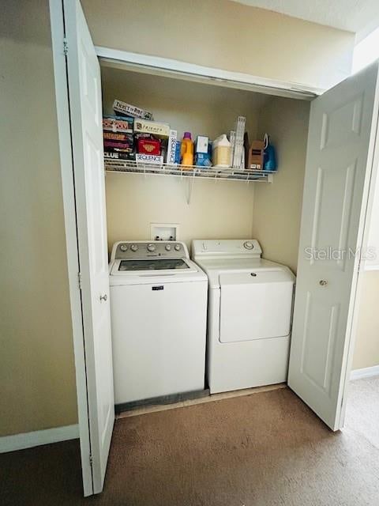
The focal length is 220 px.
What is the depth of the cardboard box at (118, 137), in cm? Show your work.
Opposite edges: (103, 135), (133, 138)
Actual size ~ 22.1 cm
Apparent size = sqrt((133 - 103)**2 + (138 - 135)**2) = 30 px
Depth = focal length * actual size / apparent size = 220 * 22.1 / 30 = 162.1 cm
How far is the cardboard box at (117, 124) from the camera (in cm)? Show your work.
Opposite edges: (102, 123), (133, 125)
Actual size ~ 22.3 cm
Apparent size = sqrt((133 - 102)**2 + (125 - 123)**2) = 31 px
Depth = focal length * actual size / apparent size = 220 * 22.3 / 31 = 158.3 cm
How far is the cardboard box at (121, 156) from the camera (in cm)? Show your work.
Opposite edges: (104, 154), (135, 156)
Actual size ~ 23.0 cm
Apparent size = sqrt((135 - 104)**2 + (156 - 154)**2) = 31 px
Depth = focal length * actual size / apparent size = 220 * 23.0 / 31 = 163.2 cm
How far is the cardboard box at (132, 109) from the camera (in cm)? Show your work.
Opposite edges: (112, 106), (152, 118)
Actual size ~ 31.9 cm
Apparent size = sqrt((152 - 112)**2 + (118 - 106)**2) = 42 px
Depth = focal length * actual size / apparent size = 220 * 31.9 / 42 = 167.1 cm
